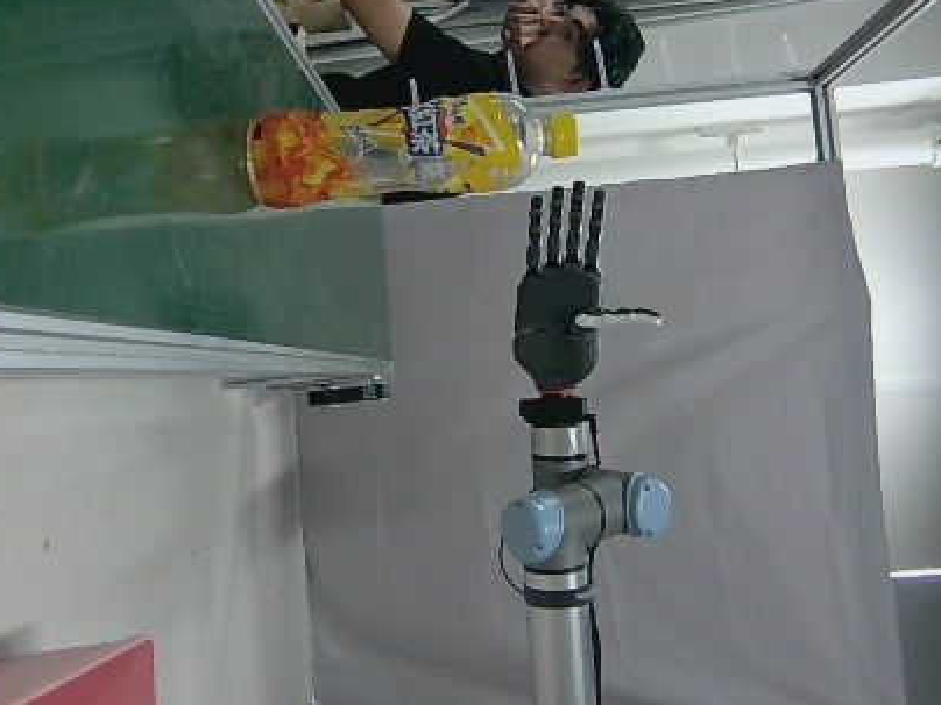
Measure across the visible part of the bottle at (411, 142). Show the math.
Actual size ≈ 5.9 cm
Edge pixels: (409, 108), (415, 189)
Size in the image = √((415 - 409)² + (189 - 108)²) = 81 px
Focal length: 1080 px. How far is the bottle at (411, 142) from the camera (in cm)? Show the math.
Distance from the camera = focal length · actual size / size in the image = 1080 · 5.9 / 81 = 78.7 cm
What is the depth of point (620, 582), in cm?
172.4
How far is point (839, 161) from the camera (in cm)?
176.3
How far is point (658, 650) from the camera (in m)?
1.707
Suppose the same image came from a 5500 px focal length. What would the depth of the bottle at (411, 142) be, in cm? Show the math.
Distance from the camera = focal length · actual size / size in the image = 5500 · 5.9 / 81 = 400.6 cm
